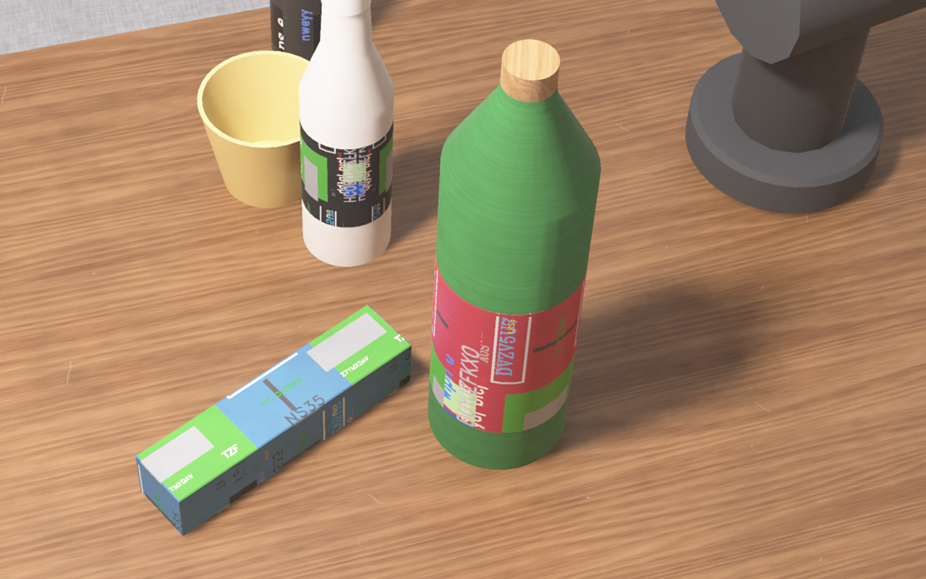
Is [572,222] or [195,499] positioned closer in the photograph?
[572,222]

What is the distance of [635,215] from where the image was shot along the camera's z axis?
1.364 m

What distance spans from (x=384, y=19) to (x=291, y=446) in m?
0.407

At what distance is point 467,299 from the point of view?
110.7cm

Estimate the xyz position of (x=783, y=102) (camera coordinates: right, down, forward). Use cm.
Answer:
(21.7, -12.6, 132.6)

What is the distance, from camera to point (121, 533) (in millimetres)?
1183

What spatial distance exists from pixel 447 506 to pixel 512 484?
0.144 ft

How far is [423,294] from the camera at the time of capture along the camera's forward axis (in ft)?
4.300

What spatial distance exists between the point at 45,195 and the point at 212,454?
0.278 meters

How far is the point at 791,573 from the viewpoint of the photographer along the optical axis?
3.890 ft

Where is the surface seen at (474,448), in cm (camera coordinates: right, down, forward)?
(0.7, 9.8, 121.1)

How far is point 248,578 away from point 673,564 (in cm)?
25.6

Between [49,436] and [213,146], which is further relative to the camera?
[213,146]

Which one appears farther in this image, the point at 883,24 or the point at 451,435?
the point at 883,24

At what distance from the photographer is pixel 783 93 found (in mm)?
1320

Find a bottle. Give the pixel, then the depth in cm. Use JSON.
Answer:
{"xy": [511, 266], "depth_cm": 107.2}

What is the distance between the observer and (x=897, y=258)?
1.349 metres

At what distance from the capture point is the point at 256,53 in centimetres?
134.2
